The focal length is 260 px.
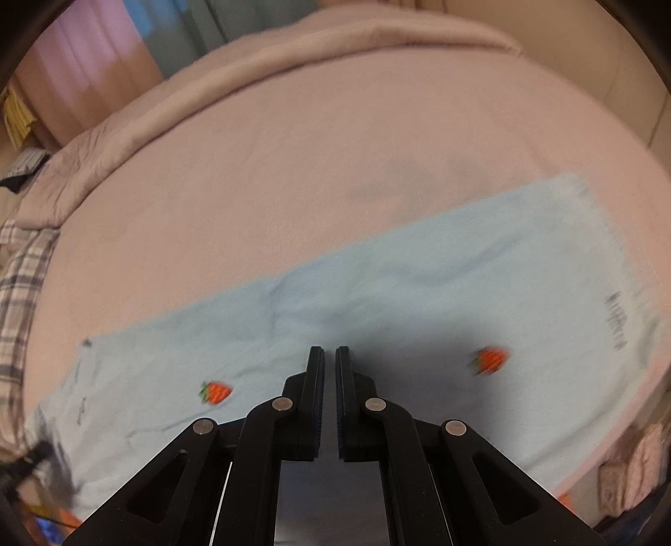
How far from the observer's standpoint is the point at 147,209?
0.256 metres

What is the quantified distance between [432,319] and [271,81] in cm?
49.9

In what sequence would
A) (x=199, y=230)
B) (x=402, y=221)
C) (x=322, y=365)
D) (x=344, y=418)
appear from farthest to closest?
(x=199, y=230), (x=402, y=221), (x=322, y=365), (x=344, y=418)

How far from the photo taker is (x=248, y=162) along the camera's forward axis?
229 millimetres

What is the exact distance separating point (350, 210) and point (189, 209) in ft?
0.544

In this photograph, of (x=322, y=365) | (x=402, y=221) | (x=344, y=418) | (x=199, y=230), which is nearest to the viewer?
(x=344, y=418)

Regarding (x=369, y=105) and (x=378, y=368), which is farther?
(x=369, y=105)

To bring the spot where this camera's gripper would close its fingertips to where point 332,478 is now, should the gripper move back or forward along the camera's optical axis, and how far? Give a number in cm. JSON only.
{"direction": "back", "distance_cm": 2.6}

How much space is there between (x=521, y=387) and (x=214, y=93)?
2.035ft

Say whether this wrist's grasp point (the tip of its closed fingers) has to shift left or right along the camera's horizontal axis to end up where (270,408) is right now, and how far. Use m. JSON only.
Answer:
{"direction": "left", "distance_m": 0.022}

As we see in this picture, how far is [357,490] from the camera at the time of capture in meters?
0.099

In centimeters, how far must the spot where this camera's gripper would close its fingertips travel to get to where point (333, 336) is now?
1.2

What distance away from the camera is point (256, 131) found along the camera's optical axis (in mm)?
262

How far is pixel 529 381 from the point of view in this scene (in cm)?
9.8

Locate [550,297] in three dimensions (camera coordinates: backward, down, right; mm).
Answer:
(-110, 6, 121)

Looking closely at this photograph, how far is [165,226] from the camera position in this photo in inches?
8.78

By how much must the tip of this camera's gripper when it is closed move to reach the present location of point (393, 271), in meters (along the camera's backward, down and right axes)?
(-0.006, -0.045, 0.029)

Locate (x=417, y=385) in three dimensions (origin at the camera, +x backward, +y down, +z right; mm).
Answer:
(-112, 46, 38)

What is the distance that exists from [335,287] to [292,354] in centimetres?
4.2

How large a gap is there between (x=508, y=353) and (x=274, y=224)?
16.5 centimetres

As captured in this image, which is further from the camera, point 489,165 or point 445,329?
point 489,165

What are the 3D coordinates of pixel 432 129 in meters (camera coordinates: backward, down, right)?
(-0.191, -0.140, 0.087)

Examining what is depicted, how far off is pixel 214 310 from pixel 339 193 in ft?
0.376

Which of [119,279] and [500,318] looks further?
[119,279]

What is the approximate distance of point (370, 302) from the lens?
0.132 metres

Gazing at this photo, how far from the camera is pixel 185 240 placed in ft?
0.661

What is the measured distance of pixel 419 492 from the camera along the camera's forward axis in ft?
0.144
